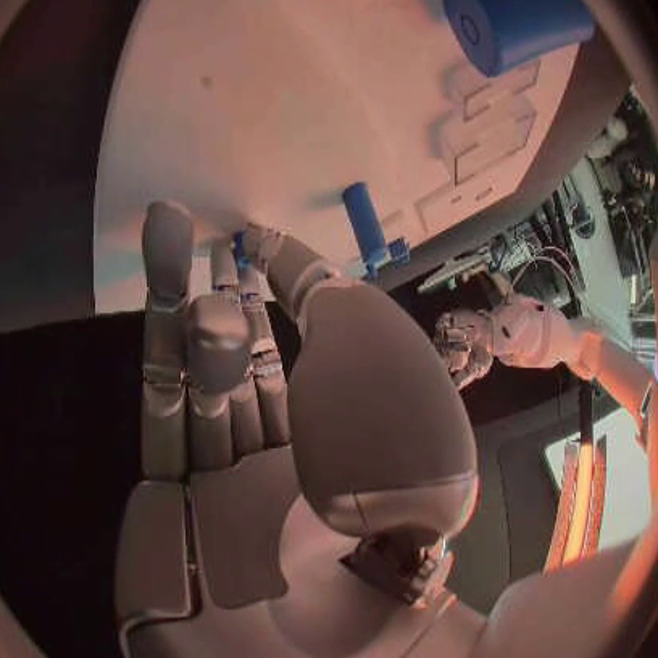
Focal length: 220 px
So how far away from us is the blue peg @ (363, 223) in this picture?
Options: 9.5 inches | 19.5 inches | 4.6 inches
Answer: 4.6 inches
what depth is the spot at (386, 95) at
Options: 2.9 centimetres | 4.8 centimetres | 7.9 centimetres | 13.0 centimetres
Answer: 7.9 centimetres
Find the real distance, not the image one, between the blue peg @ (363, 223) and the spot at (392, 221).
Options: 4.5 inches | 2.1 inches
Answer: 4.5 inches
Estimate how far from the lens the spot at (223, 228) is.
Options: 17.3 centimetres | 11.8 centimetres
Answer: 11.8 centimetres
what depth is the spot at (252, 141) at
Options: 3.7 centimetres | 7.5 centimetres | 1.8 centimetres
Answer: 7.5 centimetres
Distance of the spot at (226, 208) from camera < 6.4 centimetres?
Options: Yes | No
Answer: No
